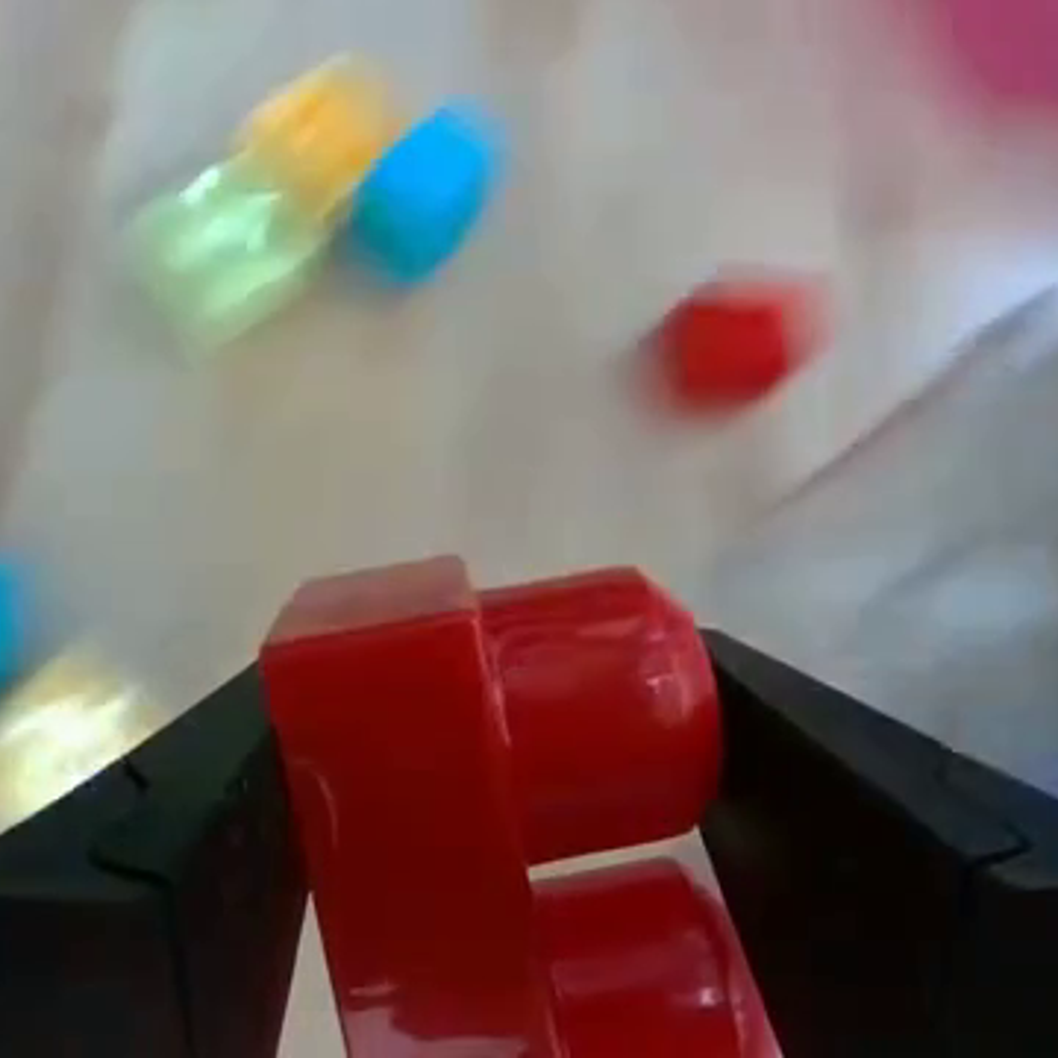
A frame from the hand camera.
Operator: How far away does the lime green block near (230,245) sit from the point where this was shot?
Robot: around 22.6 cm
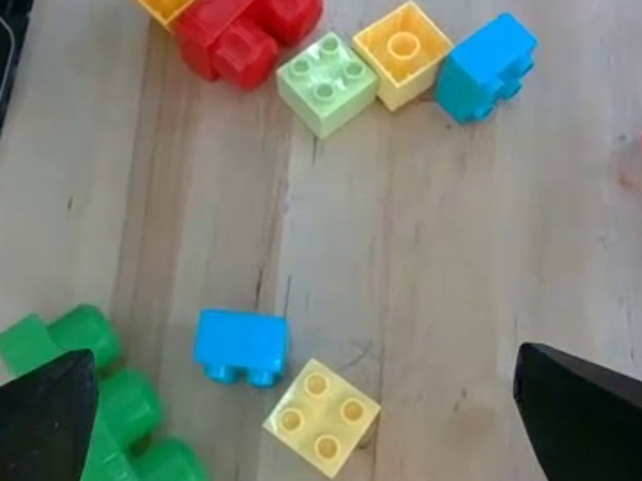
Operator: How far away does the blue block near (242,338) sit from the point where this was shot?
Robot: around 21.0 cm
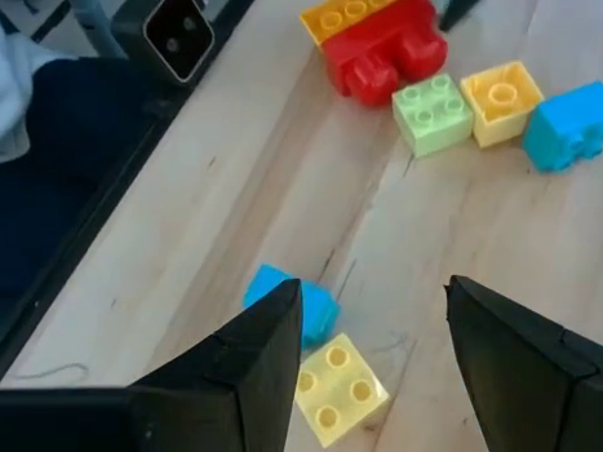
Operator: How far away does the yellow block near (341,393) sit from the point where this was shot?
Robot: around 16.3 cm
